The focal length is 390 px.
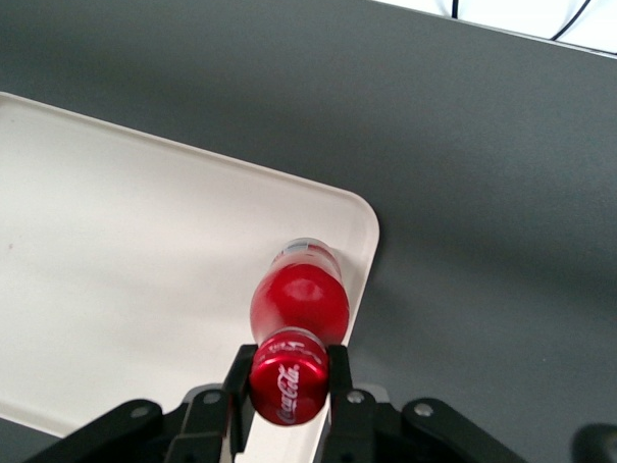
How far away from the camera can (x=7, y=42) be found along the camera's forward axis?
35.4 cm

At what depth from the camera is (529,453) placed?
320 millimetres

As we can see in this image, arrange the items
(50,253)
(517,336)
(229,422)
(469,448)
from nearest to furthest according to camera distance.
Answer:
1. (469,448)
2. (229,422)
3. (517,336)
4. (50,253)

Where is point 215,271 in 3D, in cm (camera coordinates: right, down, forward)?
(-7.9, 3.5, 33.8)

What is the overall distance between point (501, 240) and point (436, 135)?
0.10m

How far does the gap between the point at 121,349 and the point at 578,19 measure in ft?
1.59

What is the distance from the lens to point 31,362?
34.3 centimetres

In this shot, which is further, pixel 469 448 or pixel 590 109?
pixel 590 109

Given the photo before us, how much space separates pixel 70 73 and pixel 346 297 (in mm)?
326

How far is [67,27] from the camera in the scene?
13.82 inches

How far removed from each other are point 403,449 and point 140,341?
0.982ft

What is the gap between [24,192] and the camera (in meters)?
0.35

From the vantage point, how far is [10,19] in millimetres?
354

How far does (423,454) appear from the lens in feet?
0.30

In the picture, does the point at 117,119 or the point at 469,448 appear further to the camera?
the point at 117,119

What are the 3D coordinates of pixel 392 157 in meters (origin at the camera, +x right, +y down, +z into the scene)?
(0.071, -0.063, 0.333)

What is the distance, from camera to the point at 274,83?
340 mm

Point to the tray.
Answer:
(104, 242)

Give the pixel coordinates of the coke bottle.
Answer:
(298,324)
